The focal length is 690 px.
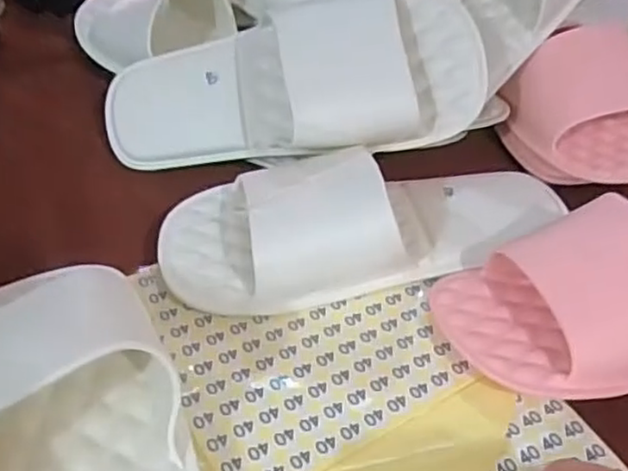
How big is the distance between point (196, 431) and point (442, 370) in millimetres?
126

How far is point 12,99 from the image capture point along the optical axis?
520mm

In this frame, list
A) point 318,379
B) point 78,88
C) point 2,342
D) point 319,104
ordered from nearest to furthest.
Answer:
point 2,342 < point 318,379 < point 319,104 < point 78,88

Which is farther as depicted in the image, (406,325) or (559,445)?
(406,325)

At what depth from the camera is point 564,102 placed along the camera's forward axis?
48.3 centimetres

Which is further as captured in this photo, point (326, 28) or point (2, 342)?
point (326, 28)

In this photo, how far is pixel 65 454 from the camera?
11.66 inches

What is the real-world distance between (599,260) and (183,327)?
21.9 cm

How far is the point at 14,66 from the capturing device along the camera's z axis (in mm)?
557

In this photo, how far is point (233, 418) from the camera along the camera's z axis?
1.067 feet

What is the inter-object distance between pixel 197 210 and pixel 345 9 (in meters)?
0.150

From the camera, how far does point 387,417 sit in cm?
32.8

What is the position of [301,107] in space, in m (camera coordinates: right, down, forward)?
(-0.007, -0.074, 0.397)

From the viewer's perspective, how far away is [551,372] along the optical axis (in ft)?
1.101

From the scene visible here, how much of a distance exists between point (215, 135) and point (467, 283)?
0.193 metres

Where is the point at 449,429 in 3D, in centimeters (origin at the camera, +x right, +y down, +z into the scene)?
(6.4, 9.2, 32.3)

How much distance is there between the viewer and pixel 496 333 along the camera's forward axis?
1.168 feet

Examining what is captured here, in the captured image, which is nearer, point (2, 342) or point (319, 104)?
point (2, 342)

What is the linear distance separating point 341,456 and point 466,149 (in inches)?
10.46

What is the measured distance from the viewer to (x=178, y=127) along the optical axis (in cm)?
46.4

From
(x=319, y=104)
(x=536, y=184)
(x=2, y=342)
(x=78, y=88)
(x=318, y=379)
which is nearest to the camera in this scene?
(x=2, y=342)

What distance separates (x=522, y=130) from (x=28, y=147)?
1.131ft

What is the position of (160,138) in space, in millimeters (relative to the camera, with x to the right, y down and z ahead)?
(-103, -65, 466)
